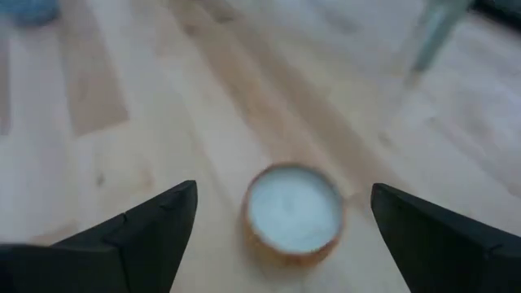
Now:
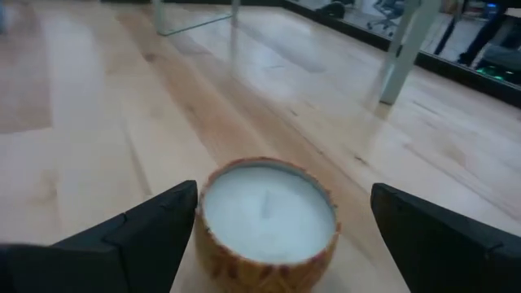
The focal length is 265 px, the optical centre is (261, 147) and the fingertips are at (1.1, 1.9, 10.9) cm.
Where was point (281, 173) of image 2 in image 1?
[307, 175]
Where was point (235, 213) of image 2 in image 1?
[272, 209]
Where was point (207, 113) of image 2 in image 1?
[250, 95]
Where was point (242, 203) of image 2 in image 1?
[278, 200]
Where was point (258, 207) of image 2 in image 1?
[288, 205]
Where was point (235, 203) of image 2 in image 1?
[273, 200]
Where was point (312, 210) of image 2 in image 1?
[325, 207]
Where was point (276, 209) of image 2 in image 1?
[300, 206]
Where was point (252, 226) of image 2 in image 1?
[285, 218]
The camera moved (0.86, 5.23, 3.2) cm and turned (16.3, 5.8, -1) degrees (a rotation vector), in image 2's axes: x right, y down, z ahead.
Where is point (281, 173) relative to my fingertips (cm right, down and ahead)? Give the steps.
Match in image 1: (307, 175)
Lens distortion: small
Without the rotation = (307, 175) rotated by (-16.3, -5.8, 1) degrees = (281, 256)
Parallax in y = 256 − 173 = 83 px
Pixels from centre = 256 − 147 = 109 px
Depth = (focal length × move down − pixels from centre × move ahead) / parallax = (265 × 5.23 − 109 × 3.2) / 83 = (1385.95 − 348.8) / 83 = 1037.15 / 83 = 12.5 cm
Right of the camera = (x − centre x) × depth / focal length = (281 − 261) × 12.5 / 265 = 0.9 cm
Down from the camera = (y − centre y) × depth / focal length = (173 − 147) × 12.5 / 265 = 1.2 cm
From the fingertips = (right, down, depth) − fingertips = (0.9, 1.2, 12.5) − (1.1, 1.9, 10.9) = (-0.2, -0.7, 1.6) cm
Between the fingers? no
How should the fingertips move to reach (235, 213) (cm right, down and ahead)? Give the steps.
Match in image 1: (272, 209)
Lens distortion: small
Without the rotation = (272, 209) rotated by (-16.3, -5.8, 1) degrees = (243, 297)
Parallax in y = 297 − 213 = 84 px
Pixels from centre = 297 − 147 = 150 px
Depth = (focal length × move down − pixels from centre × move ahead) / parallax = (265 × 5.23 − 150 × 3.2) / 84 = (1385.95 − 480) / 84 = 905.95 / 84 = 10.8 cm
Right of the camera = (x − centre x) × depth / focal length = (235 − 261) × 10.8 / 265 = -1.1 cm
Down from the camera = (y − centre y) × depth / focal length = (213 − 147) × 10.8 / 265 = 2.7 cm
From the fingertips = (right, down, depth) − fingertips = (-1.1, 2.7, 10.8) − (1.1, 1.9, 10.9) = (-2.2, 0.8, -0.1) cm
Between the fingers? maybe
